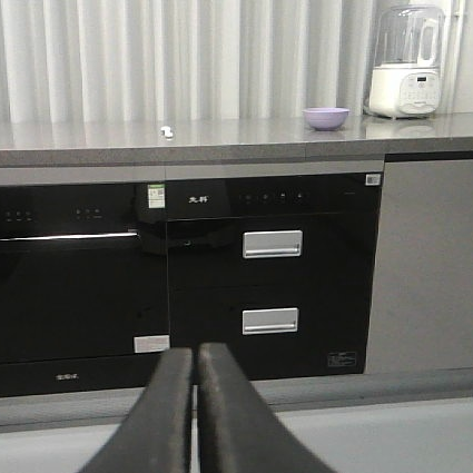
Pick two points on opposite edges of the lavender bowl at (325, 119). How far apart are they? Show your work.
Physical span ≈ 11.1 cm
Endpoints: (305, 119), (345, 119)
Apparent span = 345 - 305 = 40 px
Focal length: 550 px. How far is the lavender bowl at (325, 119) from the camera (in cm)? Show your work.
Distance = focal length * physical span / apparent span = 550 * 11.1 / 40 = 152.6 cm
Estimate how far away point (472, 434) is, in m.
1.556
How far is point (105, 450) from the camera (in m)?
0.076
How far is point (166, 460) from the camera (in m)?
0.075
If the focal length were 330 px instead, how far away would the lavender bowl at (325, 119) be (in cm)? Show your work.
Distance = focal length * physical span / apparent span = 330 * 11.1 / 40 = 91.6 cm
